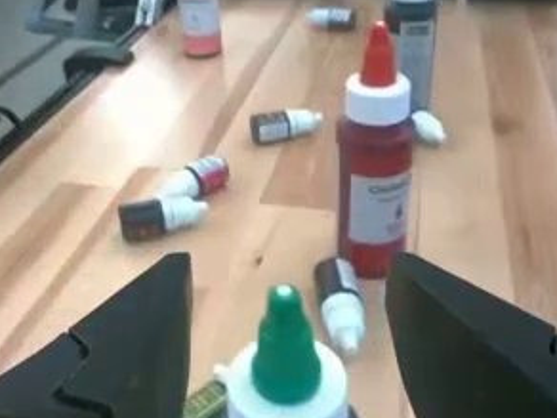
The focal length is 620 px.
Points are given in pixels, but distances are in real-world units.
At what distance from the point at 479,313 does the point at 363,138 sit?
0.614 feet

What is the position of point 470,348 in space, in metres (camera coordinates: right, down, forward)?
(0.023, 0.017, 0.079)

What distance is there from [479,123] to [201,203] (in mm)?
206

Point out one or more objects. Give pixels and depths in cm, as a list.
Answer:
- green-capped bottle (285, 397): 13.3 cm

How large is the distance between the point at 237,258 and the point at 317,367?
18.8cm

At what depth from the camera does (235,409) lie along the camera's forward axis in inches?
5.35

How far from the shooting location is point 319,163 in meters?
0.394

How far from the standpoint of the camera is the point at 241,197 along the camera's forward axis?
0.367 meters

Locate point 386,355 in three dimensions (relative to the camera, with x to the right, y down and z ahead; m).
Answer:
(0.044, 0.061, 0.268)

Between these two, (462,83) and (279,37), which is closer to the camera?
(462,83)

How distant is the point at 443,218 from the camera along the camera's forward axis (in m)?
0.344

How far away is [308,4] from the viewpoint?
2.170 ft

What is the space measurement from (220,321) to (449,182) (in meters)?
0.168

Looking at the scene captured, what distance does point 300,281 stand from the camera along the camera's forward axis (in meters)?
0.306

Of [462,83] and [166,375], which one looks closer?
[166,375]

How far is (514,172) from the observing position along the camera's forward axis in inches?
14.92

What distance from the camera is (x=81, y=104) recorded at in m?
0.480

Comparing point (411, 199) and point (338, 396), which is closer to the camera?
point (338, 396)
